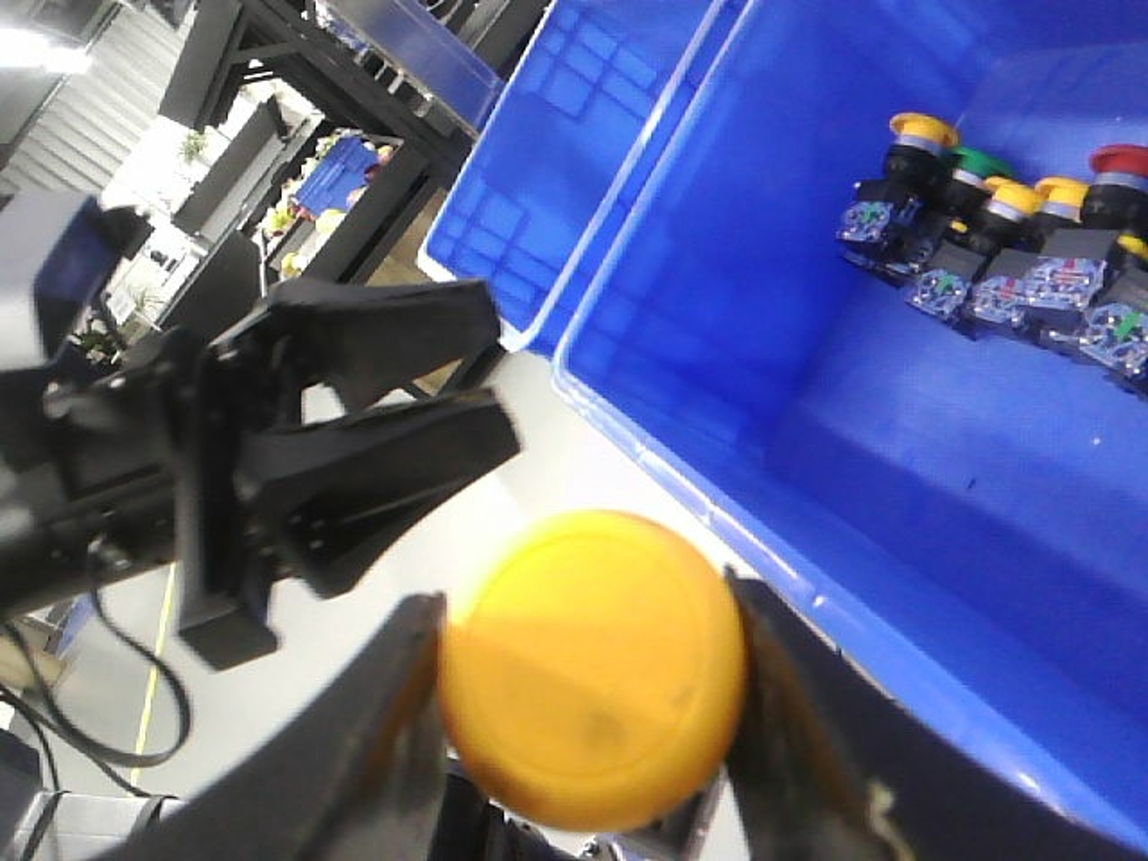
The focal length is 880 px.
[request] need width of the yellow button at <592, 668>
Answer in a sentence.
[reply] Side to side, the width of the yellow button at <592, 668> is about 0.033m.
